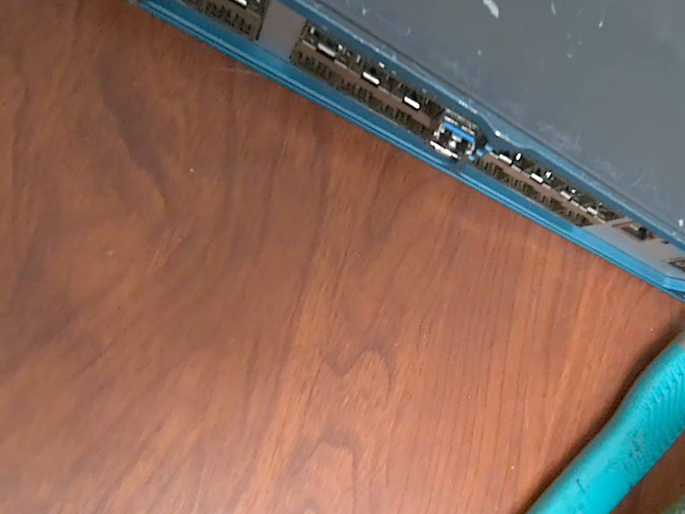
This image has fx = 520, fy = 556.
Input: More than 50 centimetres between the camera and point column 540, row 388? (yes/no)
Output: No
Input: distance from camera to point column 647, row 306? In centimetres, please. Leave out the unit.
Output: 22.2
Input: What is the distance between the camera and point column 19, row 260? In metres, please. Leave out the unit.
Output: 0.162
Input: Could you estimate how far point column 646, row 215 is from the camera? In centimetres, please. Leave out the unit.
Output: 17.1
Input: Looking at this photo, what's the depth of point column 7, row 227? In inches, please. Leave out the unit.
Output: 6.4
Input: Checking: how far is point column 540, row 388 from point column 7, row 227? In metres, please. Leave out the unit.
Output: 0.184
